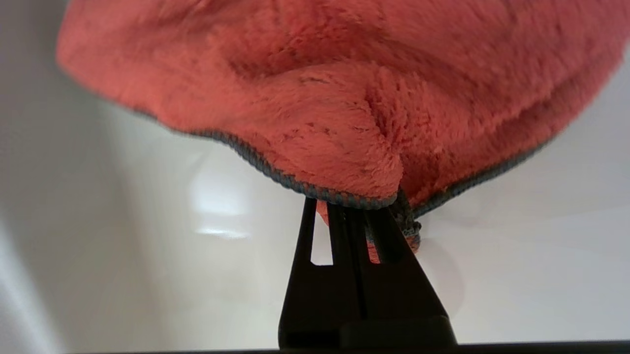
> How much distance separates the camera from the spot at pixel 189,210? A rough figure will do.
18 cm.
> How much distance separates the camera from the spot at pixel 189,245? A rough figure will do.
19 cm.
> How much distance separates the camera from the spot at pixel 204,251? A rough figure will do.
19 cm.
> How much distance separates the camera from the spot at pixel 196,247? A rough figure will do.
19 cm.
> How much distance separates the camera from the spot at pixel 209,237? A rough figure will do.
19 cm.
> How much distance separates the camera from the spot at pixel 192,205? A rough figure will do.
18 cm.
